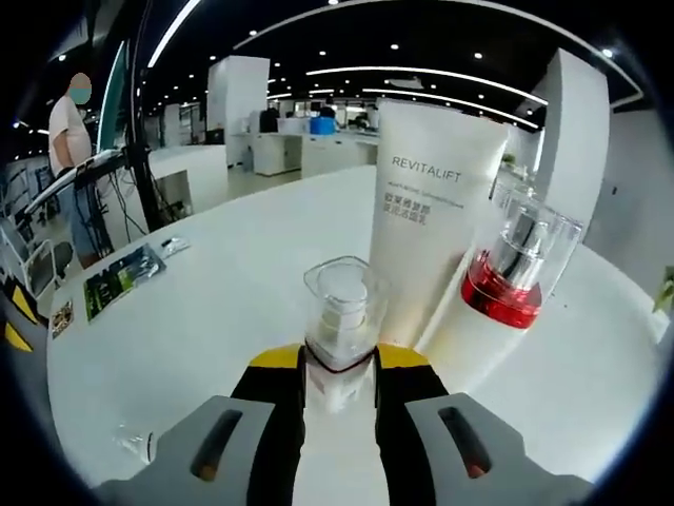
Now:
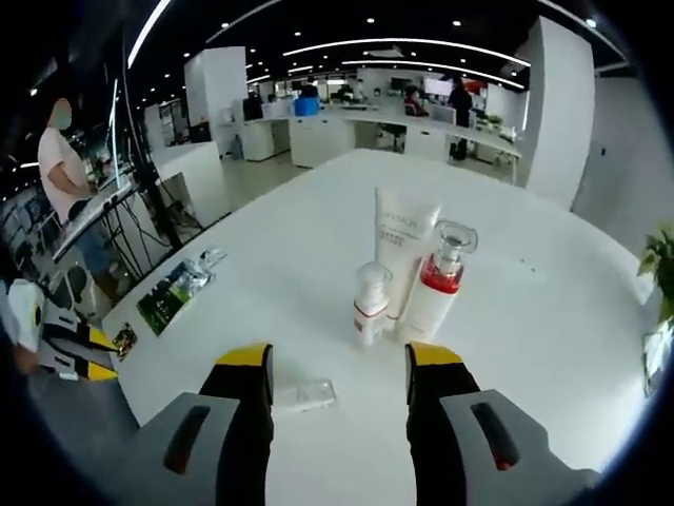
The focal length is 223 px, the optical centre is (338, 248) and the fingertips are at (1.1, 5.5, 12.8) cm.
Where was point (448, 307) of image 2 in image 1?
[506, 351]
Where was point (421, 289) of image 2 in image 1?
[461, 315]
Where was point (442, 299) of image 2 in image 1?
[500, 337]
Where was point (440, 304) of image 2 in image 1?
[494, 344]
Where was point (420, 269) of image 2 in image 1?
[461, 274]
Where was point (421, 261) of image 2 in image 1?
[464, 259]
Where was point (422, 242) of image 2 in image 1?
[469, 216]
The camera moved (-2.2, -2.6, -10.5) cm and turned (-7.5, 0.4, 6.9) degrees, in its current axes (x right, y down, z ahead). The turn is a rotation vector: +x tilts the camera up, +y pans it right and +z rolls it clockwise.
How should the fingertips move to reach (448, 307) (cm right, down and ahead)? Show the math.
Same point in image 1: (506, 351)
Lens distortion: too large to triangulate
Estimated depth ≈ 18.3 cm
Right of the camera ≈ 10.1 cm
Down from the camera ≈ 5.4 cm
From the fingertips = (right, down, depth) - fingertips = (10.1, 5.4, 18.3) - (1.1, 5.5, 12.8) = (9.0, -0.1, 5.5) cm
If I closed now, would that point be between the fingertips? no
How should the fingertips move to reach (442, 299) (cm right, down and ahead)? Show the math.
Same point in image 1: (500, 337)
Lens distortion: too large to triangulate
Estimated depth ≈ 17.7 cm
Right of the camera ≈ 9.2 cm
Down from the camera ≈ 4.5 cm
From the fingertips = (right, down, depth) - fingertips = (9.2, 4.5, 17.7) - (1.1, 5.5, 12.8) = (8.1, -1.0, 4.9) cm
If I closed now, would that point be between the fingertips? no
